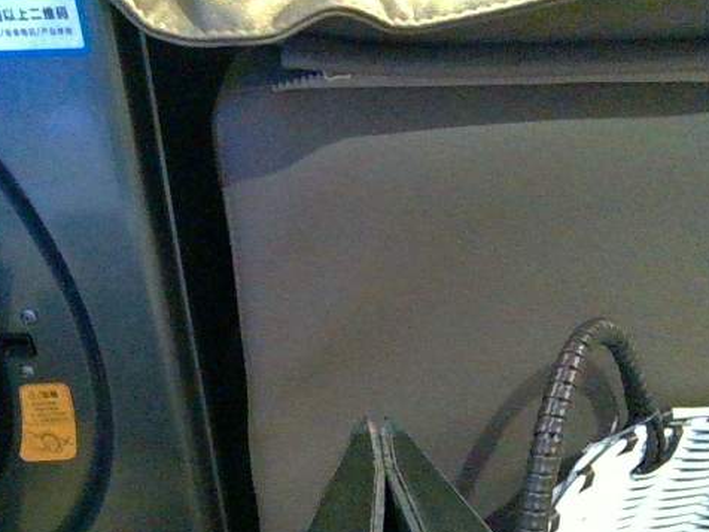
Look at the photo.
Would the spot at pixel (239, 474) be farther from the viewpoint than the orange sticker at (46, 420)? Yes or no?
Yes
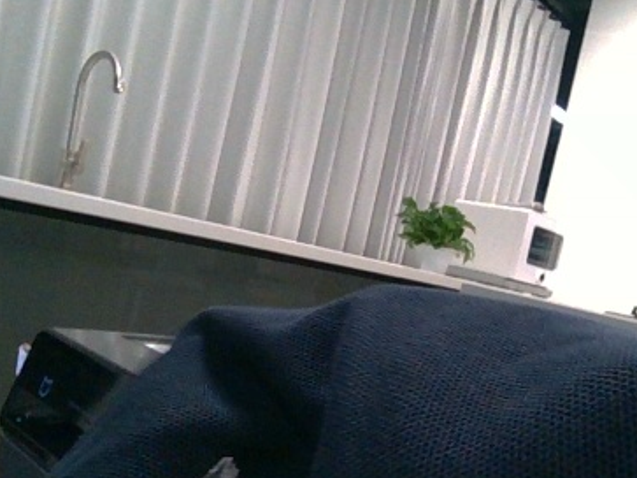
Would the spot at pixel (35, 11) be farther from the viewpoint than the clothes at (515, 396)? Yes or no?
Yes
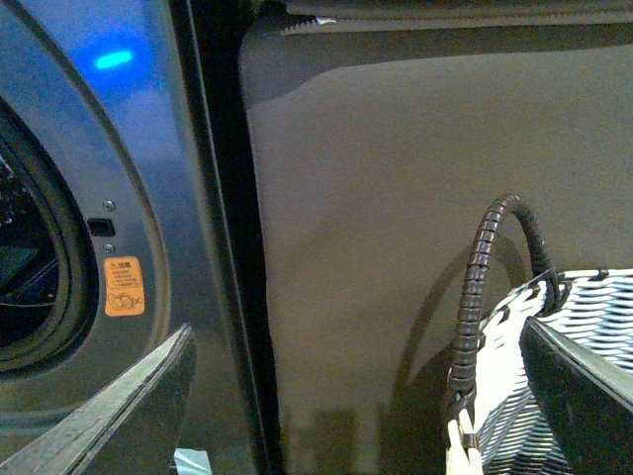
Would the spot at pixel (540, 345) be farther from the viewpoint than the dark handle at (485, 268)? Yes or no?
No
